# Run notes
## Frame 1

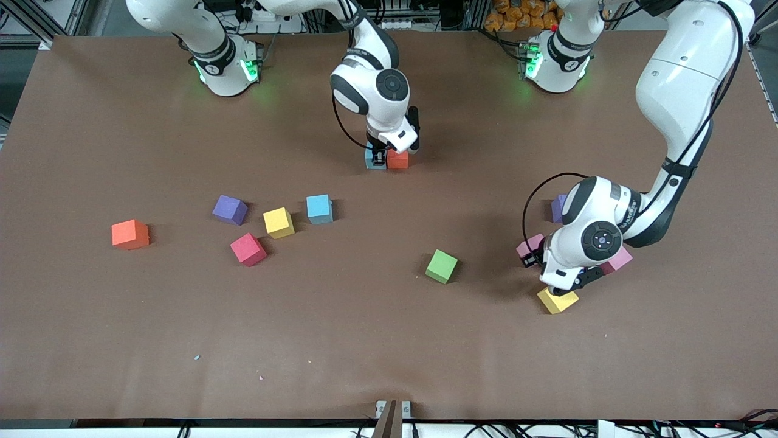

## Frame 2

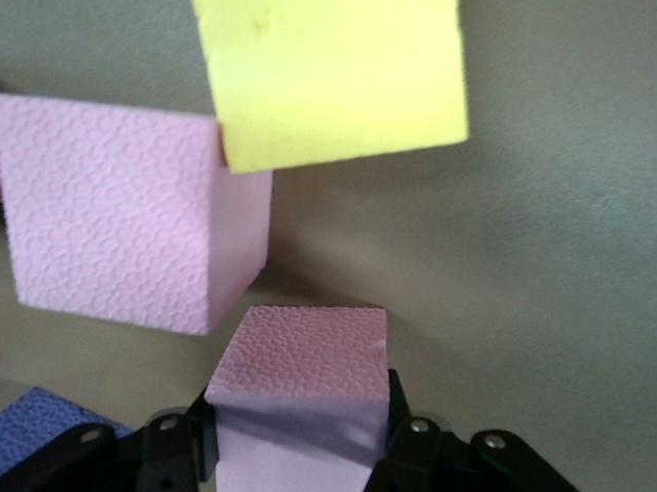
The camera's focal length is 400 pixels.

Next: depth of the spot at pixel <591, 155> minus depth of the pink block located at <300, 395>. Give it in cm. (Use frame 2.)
2.5cm.
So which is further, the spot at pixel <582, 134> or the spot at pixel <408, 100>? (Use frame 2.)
The spot at pixel <582, 134>.
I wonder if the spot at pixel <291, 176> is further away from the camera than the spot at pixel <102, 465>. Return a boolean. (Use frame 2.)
True
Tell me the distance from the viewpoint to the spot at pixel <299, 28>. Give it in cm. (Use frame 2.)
9.1cm.
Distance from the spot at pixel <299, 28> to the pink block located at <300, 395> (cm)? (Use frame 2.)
9.9cm.
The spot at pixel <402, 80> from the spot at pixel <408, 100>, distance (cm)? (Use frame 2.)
0.5cm.
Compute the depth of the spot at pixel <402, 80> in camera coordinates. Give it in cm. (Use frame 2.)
9.1cm.
